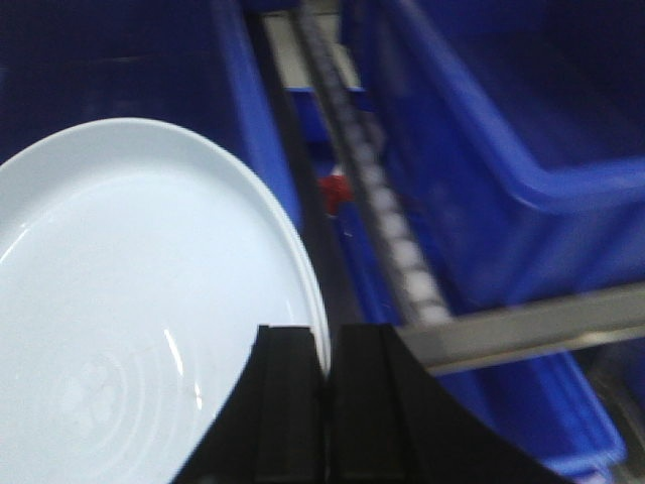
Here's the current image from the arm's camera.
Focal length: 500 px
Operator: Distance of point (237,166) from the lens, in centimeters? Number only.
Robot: 14.7
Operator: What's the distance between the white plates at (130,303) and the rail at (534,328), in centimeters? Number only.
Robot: 39.5
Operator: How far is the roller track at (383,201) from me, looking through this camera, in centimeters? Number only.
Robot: 51.7
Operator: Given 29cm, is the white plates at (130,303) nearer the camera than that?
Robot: Yes
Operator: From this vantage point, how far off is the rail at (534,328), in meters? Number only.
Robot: 0.453
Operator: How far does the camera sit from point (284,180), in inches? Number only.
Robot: 12.1
